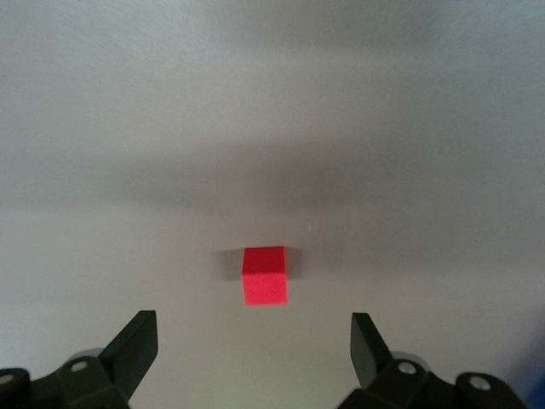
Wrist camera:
Ignore everything else; how wide is the red cube?
Options: 22 millimetres | 34 millimetres
34 millimetres
I want to know how far the red cube is from the camera.
Options: 146 millimetres | 267 millimetres | 488 millimetres | 80 millimetres
267 millimetres
